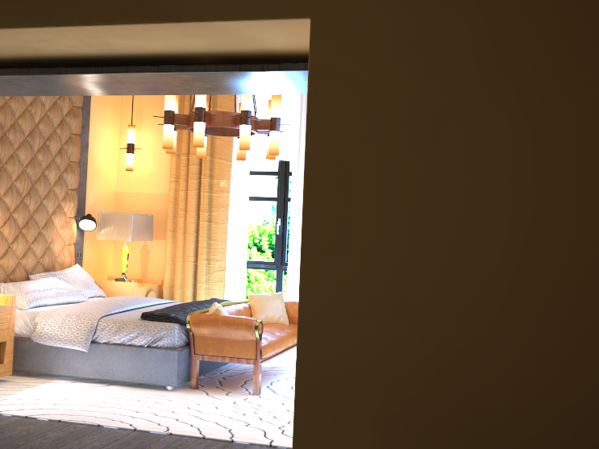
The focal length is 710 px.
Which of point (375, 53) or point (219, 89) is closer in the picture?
point (375, 53)

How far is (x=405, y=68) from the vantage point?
287 centimetres

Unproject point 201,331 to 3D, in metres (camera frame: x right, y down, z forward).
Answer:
(-0.78, 0.85, 5.74)

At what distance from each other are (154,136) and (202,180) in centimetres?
92

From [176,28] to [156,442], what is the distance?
98.0 inches

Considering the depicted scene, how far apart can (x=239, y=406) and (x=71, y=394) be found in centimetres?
130

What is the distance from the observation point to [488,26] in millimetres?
2779

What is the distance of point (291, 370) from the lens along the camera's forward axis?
6.71 meters

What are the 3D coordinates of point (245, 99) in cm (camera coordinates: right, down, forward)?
(-43, -101, 576)

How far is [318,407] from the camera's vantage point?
2.94m

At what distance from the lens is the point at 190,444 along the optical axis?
4350mm

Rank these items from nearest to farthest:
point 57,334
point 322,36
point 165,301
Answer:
point 322,36
point 57,334
point 165,301

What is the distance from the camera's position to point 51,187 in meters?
7.31

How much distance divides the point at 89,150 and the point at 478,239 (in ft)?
20.2

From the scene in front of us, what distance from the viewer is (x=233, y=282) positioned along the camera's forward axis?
8026 millimetres

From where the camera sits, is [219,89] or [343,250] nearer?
[343,250]

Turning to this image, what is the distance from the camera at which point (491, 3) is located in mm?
2778

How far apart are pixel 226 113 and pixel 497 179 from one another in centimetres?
353

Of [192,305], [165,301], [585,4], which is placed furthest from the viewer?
[165,301]

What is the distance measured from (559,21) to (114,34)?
1998mm

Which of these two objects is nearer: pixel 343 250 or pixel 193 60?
pixel 343 250

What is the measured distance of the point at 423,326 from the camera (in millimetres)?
2825

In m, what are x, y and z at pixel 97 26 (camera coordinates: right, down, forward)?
(-0.91, -0.90, 3.27)
